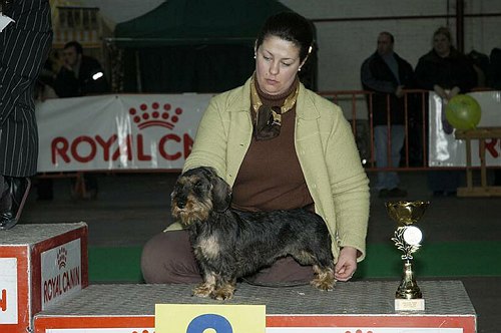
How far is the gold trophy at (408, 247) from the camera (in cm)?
411.3
